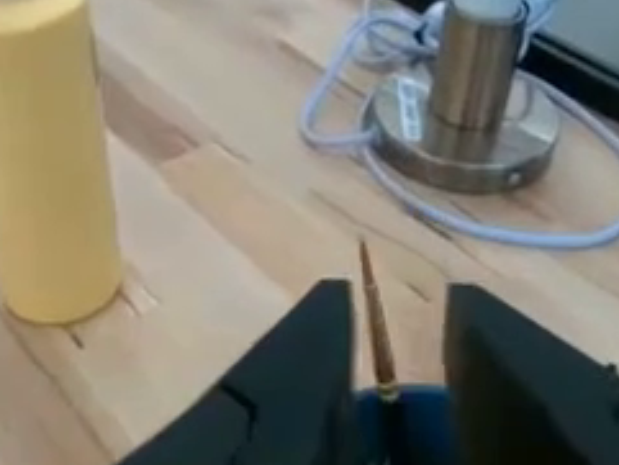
### Which object, the spot at <476, 268> or the spot at <604, 152>, has more distance to the camera?
the spot at <604, 152>

### What's the range from the camera to the spot at <509, 281>? Roughly is fine.
371 millimeters

### Is the spot at <535, 83> less than 200 millimeters out from the lens? (Y/N)
N

### How far away does the spot at <494, 160> sit from the point where this was shot? Roughly is fine.
408 millimeters

### How far are the spot at <535, 83> and the spot at <540, 188> from each other? Roughly is fine.
70 millimeters

### What's the depth to the spot at <237, 78>? Roughly is fine.
479 millimeters

### What's the depth of the spot at <540, 188> in this frame? Roughly is fine.
419 millimeters

